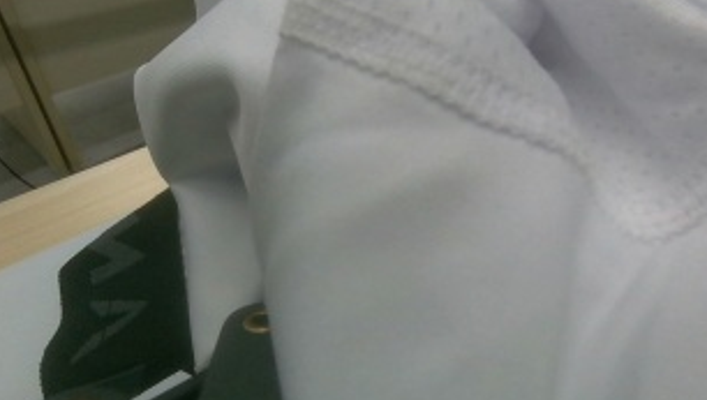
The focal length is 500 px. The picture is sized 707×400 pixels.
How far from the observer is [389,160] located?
6.5cm

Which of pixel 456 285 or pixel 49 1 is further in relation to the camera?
pixel 49 1

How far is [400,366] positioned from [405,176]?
2.3cm

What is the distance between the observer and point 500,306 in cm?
6.1

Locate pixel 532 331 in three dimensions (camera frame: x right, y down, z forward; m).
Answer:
(0.022, 0.016, 0.061)

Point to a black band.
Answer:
(116,306)

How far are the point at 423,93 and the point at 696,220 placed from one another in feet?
0.14

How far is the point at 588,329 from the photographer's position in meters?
0.07

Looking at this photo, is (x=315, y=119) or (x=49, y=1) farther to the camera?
(x=49, y=1)

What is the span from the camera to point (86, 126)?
1417 millimetres

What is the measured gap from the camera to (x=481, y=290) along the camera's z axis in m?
0.06

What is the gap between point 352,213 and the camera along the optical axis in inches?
2.55

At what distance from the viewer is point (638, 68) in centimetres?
7.5

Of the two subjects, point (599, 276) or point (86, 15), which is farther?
point (86, 15)

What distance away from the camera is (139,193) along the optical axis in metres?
0.40

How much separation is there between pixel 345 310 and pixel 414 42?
36 millimetres

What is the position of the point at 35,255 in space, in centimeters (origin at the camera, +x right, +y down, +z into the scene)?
(-20.4, 3.6, 32.4)

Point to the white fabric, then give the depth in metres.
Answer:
[523,220], 0.064 metres
